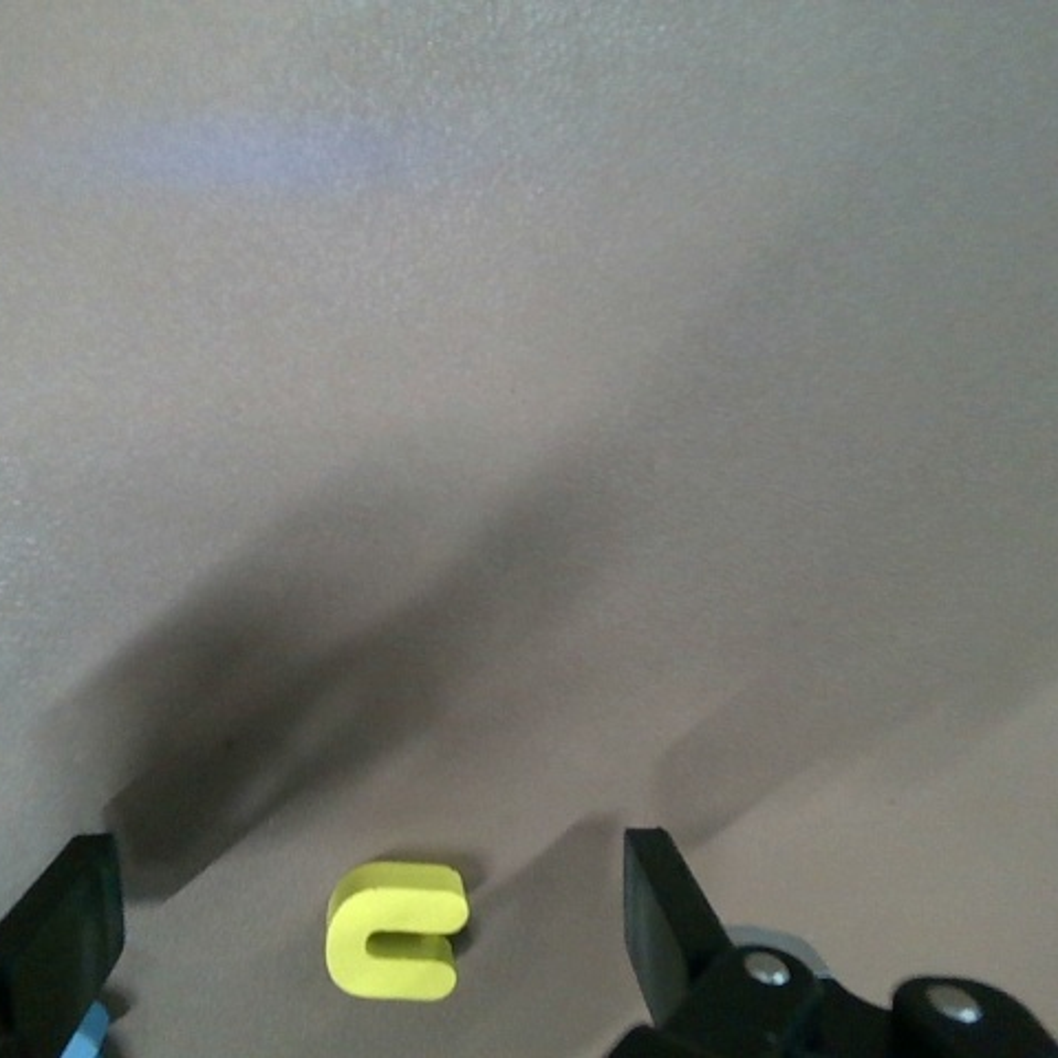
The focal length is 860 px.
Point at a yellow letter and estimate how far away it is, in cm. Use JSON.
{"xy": [393, 913], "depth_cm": 14.8}
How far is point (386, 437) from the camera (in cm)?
13.6
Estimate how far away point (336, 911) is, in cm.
14.9
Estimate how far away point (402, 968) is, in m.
0.151
